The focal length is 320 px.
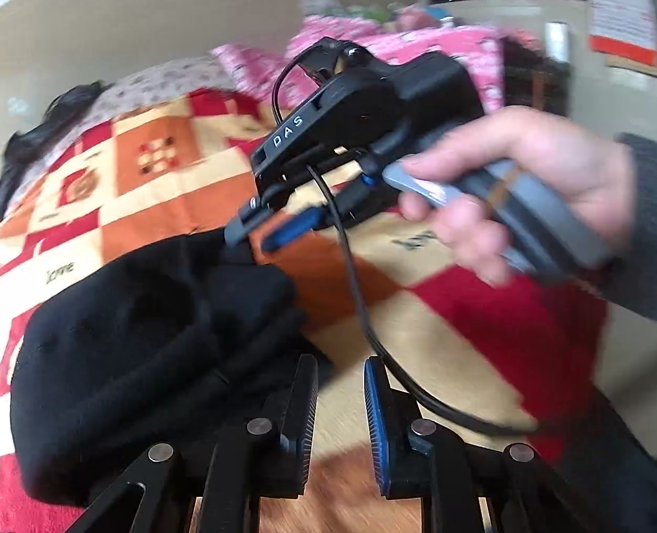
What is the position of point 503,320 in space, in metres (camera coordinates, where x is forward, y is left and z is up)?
(0.209, -0.128, -0.038)

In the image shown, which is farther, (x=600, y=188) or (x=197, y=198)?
(x=197, y=198)

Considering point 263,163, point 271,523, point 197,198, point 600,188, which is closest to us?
point 600,188

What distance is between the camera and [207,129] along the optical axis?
886mm

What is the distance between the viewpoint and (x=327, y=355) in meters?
0.205

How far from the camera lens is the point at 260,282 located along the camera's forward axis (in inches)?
7.86

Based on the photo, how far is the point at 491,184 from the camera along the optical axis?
0.455ft

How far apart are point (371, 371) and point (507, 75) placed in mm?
1020

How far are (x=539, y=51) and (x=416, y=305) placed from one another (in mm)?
1448

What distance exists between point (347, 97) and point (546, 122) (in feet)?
0.305

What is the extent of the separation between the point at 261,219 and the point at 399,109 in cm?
11.4

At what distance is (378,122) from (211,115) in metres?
0.952

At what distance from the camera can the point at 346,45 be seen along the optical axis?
0.178 meters

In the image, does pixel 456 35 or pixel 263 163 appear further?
pixel 456 35

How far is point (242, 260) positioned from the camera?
221mm

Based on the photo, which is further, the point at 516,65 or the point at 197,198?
the point at 516,65

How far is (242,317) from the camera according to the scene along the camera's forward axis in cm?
18.5

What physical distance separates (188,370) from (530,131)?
0.686 feet

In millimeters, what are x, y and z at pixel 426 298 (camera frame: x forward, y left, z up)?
(238, -75, -24)

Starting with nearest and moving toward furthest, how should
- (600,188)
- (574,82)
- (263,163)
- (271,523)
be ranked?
(600,188)
(271,523)
(263,163)
(574,82)

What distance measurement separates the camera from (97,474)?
125 mm

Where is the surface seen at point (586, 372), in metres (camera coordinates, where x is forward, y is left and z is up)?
(0.162, -0.179, -0.070)

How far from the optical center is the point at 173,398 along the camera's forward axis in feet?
0.506
